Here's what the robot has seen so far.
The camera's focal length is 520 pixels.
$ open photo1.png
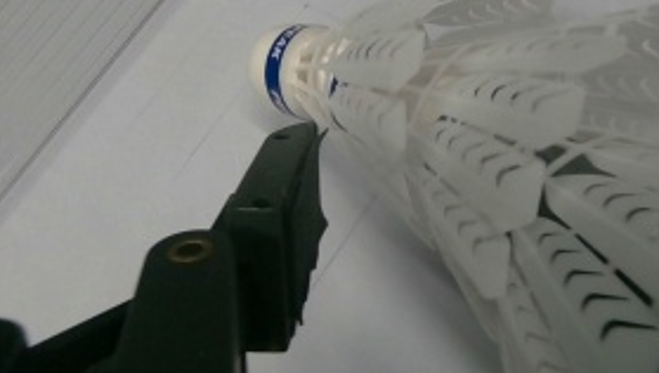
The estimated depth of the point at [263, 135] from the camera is 16.0 centimetres.
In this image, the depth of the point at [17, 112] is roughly 20.8 centimetres.
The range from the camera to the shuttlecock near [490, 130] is 8.2 centimetres.
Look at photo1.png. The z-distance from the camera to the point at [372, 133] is 9.4 centimetres.
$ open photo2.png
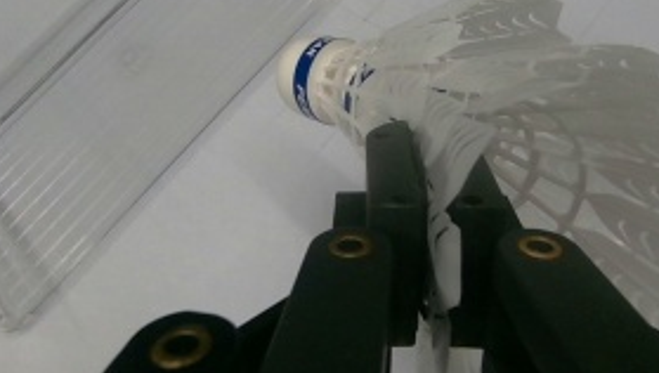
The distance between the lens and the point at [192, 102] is 26.1 centimetres.
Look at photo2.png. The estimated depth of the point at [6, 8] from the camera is 35.7 centimetres.
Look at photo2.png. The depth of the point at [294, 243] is 21.2 centimetres.
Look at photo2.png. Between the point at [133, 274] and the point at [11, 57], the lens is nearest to the point at [133, 274].
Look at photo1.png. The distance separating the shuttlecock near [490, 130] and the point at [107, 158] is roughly 14.3 centimetres.
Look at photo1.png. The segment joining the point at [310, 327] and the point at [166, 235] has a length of 5.6 centimetres.
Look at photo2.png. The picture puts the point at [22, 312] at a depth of 24.7 centimetres.
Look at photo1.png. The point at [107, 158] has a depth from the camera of 18.2 centimetres.
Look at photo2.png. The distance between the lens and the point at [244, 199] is 22.9 centimetres.
